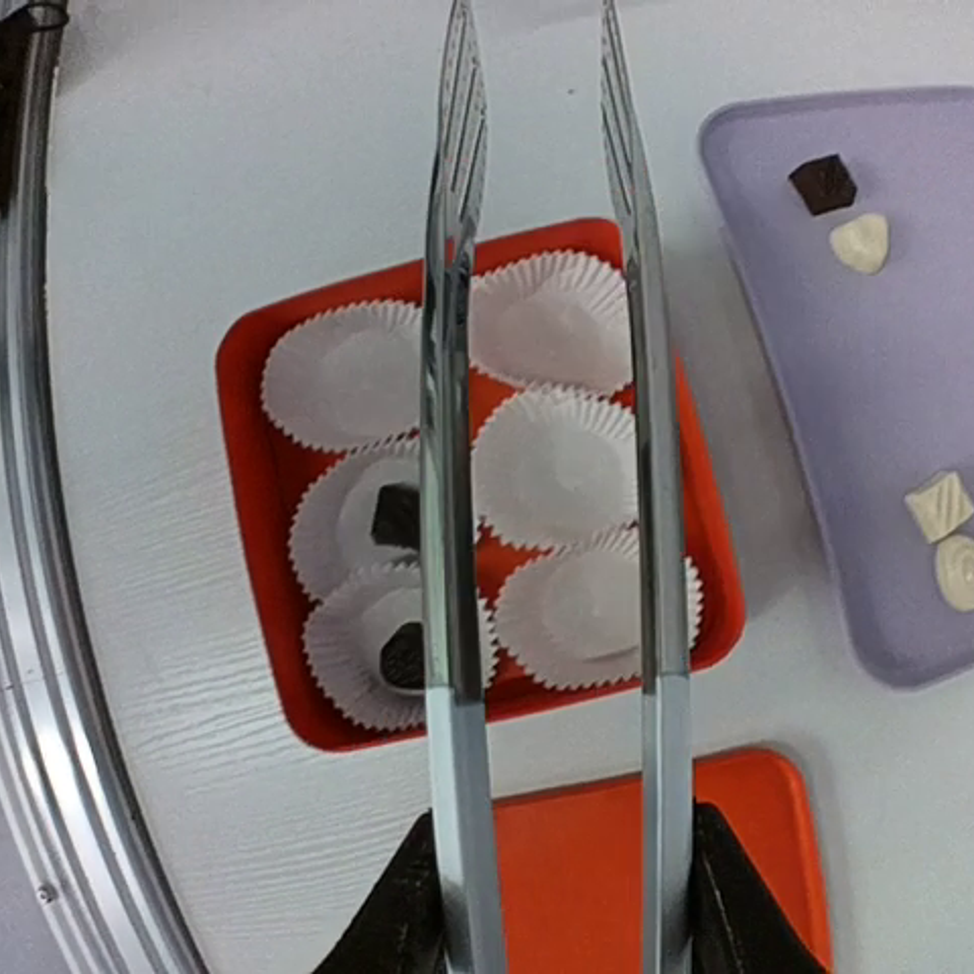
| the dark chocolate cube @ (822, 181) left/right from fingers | right: 13.2 centimeters |
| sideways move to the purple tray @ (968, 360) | right: 21.0 centimeters |
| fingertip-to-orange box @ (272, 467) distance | 25.6 centimeters |
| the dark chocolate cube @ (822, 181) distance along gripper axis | 28.5 centimeters |
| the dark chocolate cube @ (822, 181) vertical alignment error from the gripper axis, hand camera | up: 8.7 centimeters |
